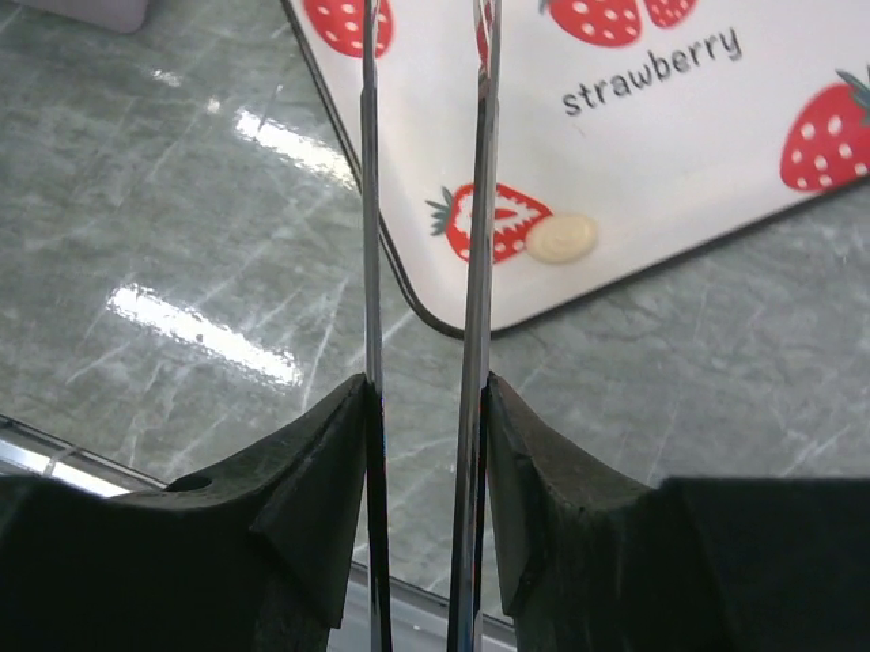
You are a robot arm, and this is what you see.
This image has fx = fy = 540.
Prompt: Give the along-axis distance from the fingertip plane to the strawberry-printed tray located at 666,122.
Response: Estimated 19.9 cm.

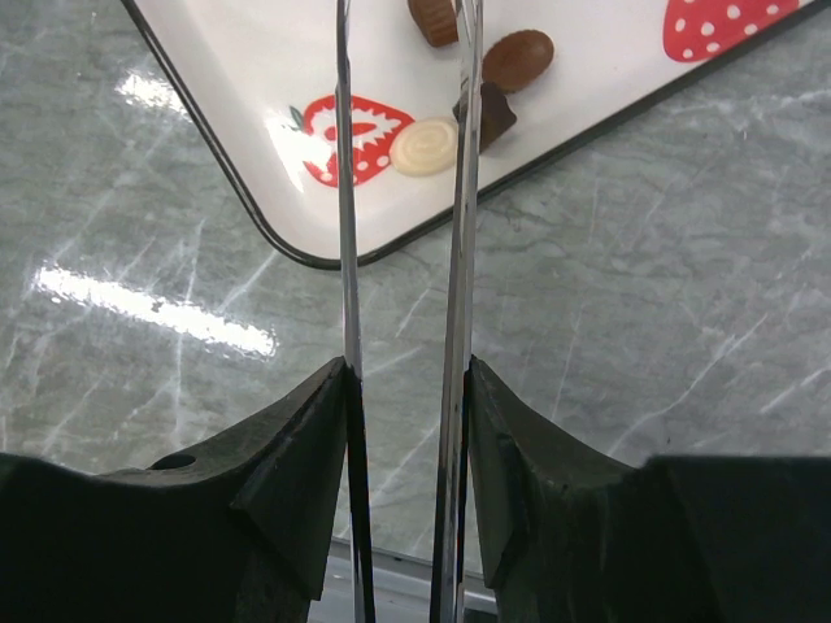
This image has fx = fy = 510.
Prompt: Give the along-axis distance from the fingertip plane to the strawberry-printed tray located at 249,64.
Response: Estimated 17.2 cm.

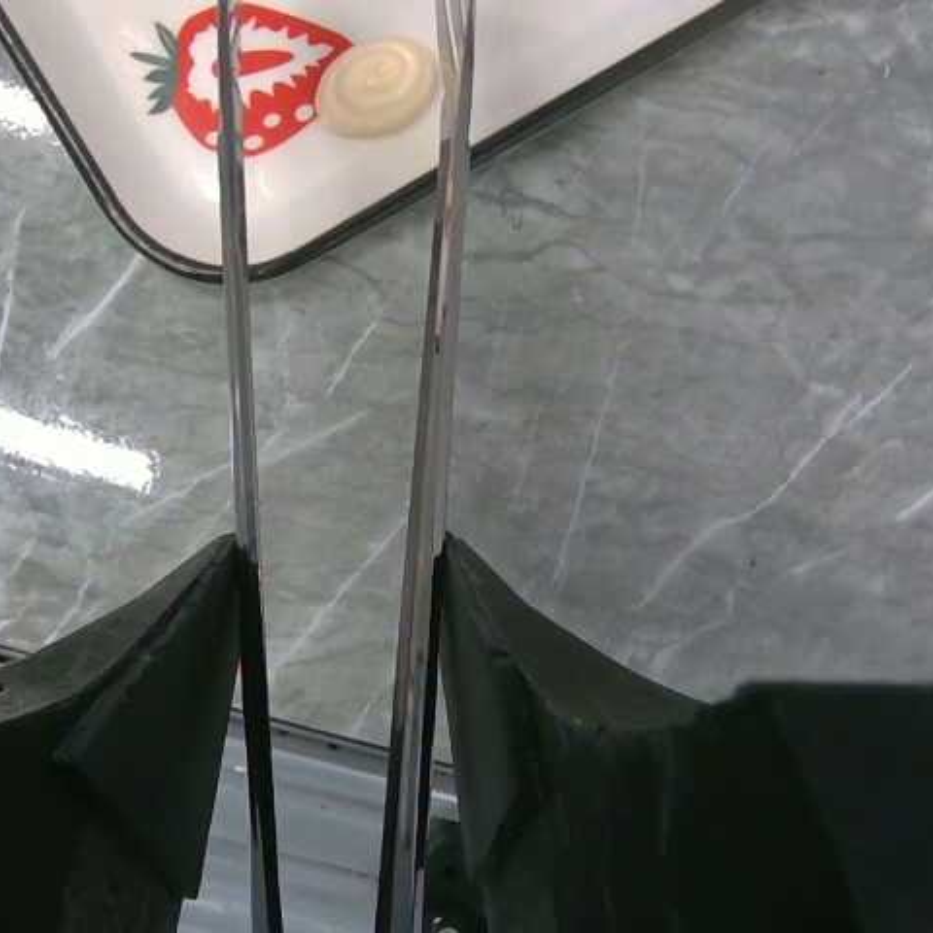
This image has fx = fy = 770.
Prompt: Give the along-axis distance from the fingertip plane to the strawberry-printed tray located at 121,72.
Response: Estimated 16.6 cm.

